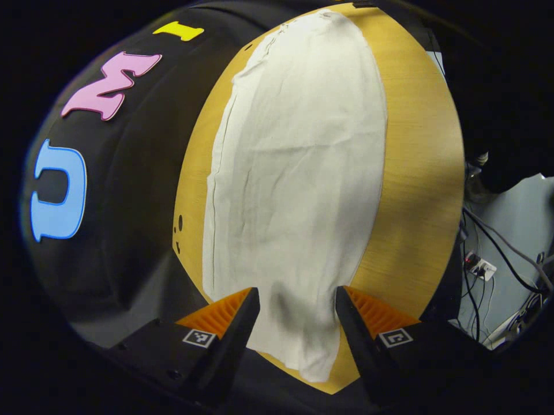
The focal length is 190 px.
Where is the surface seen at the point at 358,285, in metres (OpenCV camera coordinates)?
(0.065, 0.073, 0.128)

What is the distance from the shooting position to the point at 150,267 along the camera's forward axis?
579 millimetres

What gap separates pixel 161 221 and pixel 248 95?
0.607 meters

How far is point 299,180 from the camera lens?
177mm

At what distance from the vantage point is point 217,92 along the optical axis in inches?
19.64

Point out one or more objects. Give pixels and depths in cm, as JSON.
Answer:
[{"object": "table", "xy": [419, 173], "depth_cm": 9.9}, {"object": "trousers", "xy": [298, 173], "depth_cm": 17.8}]

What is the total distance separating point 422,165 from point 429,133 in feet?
0.102

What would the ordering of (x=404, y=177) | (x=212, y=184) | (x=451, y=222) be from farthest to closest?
1. (x=212, y=184)
2. (x=404, y=177)
3. (x=451, y=222)

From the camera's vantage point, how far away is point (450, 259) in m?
0.076

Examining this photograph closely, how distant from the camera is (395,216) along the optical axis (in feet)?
0.366

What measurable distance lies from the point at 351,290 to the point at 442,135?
0.493ft

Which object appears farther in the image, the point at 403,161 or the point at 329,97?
the point at 329,97

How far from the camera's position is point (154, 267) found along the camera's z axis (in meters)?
0.592

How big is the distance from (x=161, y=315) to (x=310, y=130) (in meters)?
0.793

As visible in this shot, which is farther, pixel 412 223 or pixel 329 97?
pixel 329 97

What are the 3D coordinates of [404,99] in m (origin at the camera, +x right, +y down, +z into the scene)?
(0.102, -0.105, 0.100)

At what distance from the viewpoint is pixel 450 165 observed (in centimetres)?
8.0

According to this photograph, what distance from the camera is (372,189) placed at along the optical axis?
0.125 m
